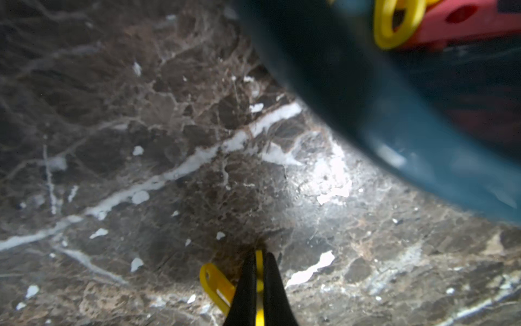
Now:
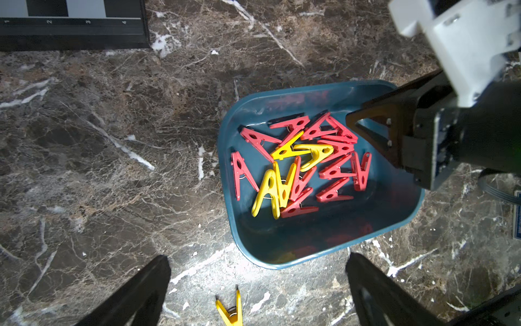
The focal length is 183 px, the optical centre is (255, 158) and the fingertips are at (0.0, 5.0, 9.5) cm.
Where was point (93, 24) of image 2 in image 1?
out of view
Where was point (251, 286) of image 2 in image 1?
[290, 237]
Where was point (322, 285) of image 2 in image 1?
[460, 248]
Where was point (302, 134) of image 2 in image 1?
out of view
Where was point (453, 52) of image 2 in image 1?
out of view
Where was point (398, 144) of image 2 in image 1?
out of view
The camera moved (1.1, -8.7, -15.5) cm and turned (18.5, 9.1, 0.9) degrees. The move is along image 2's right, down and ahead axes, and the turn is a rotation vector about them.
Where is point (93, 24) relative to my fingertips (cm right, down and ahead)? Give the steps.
Match in image 1: out of view, so can't triangulate
Depth ≈ 18.2 cm
Right of the camera ≈ -16.2 cm
Down from the camera ≈ -12.5 cm
Offset = (right, down, depth) − fingertips = (-16.2, -12.5, 18.2) − (0.0, 5.0, 9.5) = (-16.2, -17.5, 8.7) cm
Between the fingers? no
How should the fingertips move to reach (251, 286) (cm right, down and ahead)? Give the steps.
Match in image 1: (290, 237)
Lens distortion: small, but non-square pixels can throw off triangulation
Depth ≈ 23.7 cm
Right of the camera ≈ -0.6 cm
Down from the camera ≈ 15.5 cm
Offset = (right, down, depth) − fingertips = (-0.6, 15.5, 23.7) − (0.0, 5.0, 9.5) = (-0.6, 10.5, 14.2) cm
Between the fingers? no
